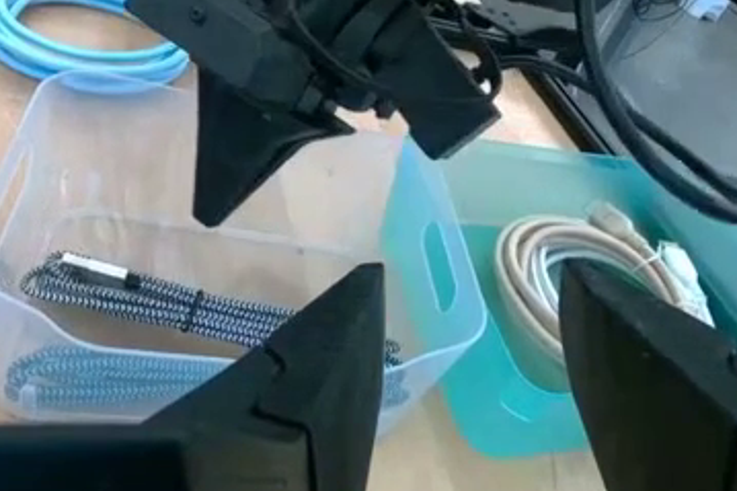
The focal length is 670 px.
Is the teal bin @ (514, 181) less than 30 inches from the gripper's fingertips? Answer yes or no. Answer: Yes.
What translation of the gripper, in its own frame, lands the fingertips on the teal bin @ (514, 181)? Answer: Right: 2.5 inches / down: 4.4 inches / forward: 13.1 inches.
